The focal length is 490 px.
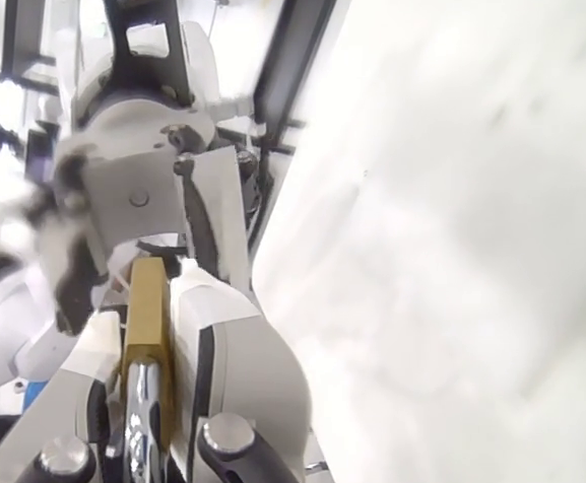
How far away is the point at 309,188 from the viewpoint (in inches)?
20.86

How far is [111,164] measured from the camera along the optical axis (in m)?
0.20

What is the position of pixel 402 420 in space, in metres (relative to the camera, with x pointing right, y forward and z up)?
(0.067, 0.306, -0.108)

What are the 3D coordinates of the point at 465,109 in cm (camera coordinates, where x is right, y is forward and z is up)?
(9.8, 33.4, 7.5)

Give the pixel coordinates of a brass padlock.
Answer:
(145, 312)

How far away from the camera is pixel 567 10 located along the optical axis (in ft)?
0.93

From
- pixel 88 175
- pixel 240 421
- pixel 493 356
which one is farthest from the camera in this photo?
pixel 493 356

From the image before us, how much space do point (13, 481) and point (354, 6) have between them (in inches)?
21.28

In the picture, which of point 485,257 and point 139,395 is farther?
point 485,257

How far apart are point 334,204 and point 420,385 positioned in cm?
20.3

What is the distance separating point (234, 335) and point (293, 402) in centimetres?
1.8

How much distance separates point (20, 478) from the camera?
0.07m

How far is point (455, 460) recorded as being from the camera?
26.2 cm

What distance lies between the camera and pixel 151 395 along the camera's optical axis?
0.318ft

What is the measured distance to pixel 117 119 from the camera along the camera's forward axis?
0.22 metres

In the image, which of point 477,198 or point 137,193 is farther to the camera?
point 477,198

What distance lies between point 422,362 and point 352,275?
0.11 m

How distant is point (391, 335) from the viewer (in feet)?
1.12
